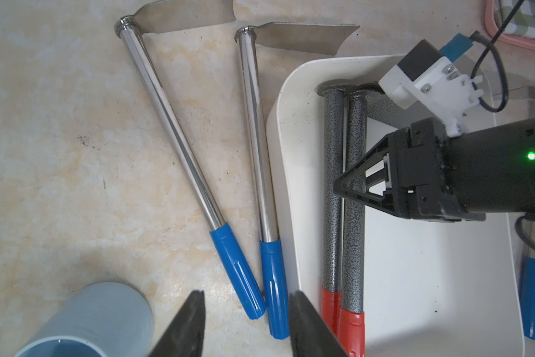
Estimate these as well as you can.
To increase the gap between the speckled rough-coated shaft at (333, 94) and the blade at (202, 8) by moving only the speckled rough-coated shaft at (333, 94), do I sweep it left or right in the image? right
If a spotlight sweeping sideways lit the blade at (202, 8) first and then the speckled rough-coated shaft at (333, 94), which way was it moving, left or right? right
